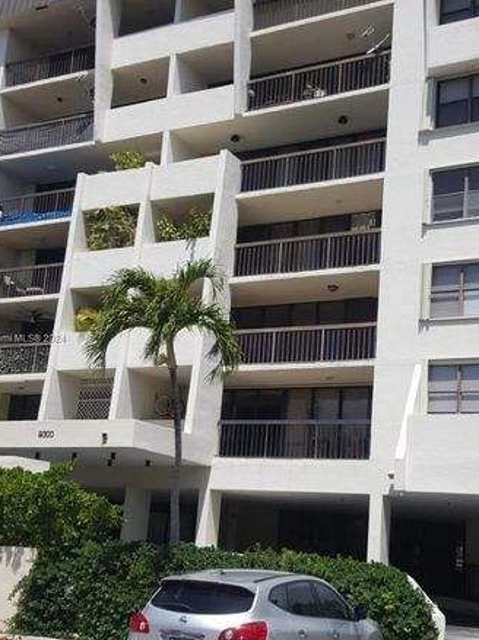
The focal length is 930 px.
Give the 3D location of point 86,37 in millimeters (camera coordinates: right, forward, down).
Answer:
(-5571, 34444, -10331)

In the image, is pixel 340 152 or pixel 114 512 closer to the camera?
pixel 114 512

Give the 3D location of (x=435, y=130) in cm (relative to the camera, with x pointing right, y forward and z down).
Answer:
(536, 2526, -515)

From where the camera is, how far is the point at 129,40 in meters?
31.4

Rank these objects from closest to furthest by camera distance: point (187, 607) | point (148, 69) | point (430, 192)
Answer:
point (187, 607) < point (430, 192) < point (148, 69)

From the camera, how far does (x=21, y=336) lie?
32414 mm

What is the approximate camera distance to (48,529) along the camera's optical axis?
1855cm

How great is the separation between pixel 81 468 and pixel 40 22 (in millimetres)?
16416

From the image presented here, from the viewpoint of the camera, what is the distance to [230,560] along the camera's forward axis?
53.0ft

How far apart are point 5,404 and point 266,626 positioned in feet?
78.4

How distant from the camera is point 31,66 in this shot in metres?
33.9

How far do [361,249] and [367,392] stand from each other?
418cm

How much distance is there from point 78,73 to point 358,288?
12.6 meters

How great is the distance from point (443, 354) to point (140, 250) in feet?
31.9

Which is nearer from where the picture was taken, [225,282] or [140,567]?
[140,567]

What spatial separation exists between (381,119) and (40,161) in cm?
1233

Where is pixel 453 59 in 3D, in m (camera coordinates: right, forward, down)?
(5.77, 25.00, -7.02)

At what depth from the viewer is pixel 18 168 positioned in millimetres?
33771

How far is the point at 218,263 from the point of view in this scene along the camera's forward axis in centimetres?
2725

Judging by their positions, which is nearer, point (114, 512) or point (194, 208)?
point (114, 512)

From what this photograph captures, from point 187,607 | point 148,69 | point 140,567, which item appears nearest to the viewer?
point 187,607

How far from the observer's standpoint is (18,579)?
18162 millimetres

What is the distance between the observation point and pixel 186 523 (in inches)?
1273
